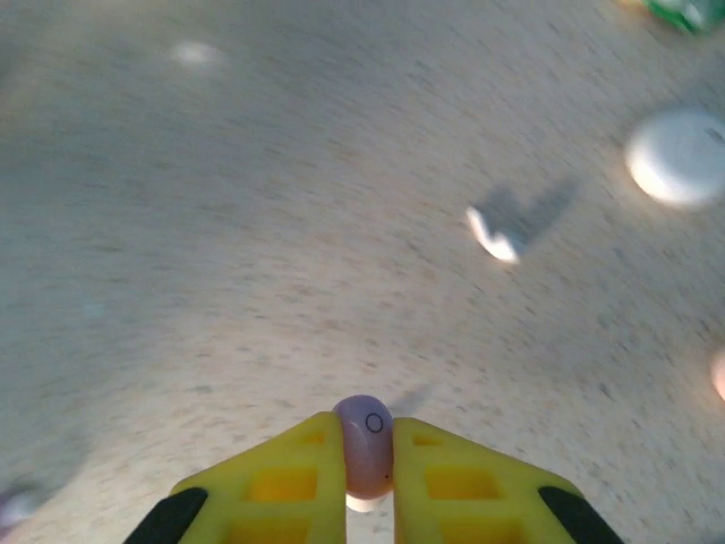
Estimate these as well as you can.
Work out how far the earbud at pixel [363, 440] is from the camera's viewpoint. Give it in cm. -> 8.9 cm.
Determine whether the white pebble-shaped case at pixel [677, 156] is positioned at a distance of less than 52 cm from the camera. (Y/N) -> Y.
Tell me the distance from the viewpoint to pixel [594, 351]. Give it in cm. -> 21.0 cm.
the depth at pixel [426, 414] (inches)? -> 8.1 in.
